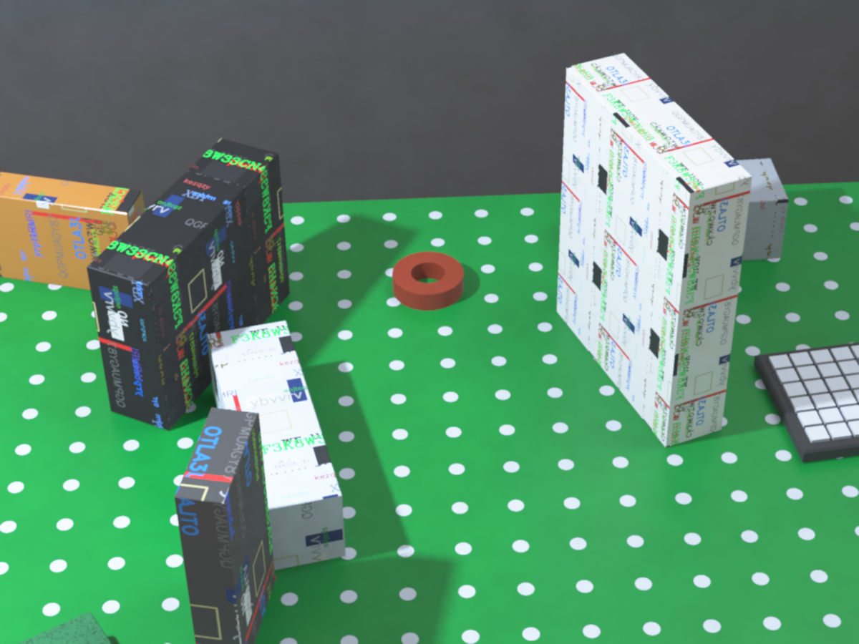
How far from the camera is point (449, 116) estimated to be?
2.008 meters

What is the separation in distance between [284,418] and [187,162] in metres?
0.671

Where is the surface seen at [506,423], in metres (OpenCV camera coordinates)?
(0.066, 0.087, 1.528)

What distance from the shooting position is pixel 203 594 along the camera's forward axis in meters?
1.270

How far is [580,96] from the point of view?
1472 millimetres

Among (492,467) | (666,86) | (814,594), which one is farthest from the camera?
(666,86)

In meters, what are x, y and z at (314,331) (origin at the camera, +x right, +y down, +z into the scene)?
(-0.106, 0.009, 1.629)

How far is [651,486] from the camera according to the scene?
1465 millimetres

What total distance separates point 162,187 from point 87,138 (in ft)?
0.342

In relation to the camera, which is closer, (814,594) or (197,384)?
(814,594)

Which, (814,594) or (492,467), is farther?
(492,467)

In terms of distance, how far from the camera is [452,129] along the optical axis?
6.624 ft

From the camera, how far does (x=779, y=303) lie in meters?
1.653

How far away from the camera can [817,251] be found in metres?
1.715

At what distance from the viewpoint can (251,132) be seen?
6.590 ft

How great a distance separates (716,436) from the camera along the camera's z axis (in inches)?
59.49

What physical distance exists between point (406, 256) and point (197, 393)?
0.839ft

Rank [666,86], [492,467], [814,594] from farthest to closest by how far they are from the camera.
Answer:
[666,86] → [492,467] → [814,594]

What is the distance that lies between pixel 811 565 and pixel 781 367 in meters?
0.222

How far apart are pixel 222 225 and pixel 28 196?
0.757 feet

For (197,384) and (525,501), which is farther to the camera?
(197,384)

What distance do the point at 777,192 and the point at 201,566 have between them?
0.710 m

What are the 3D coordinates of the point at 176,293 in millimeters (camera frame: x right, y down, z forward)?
(-210, -24, 1472)
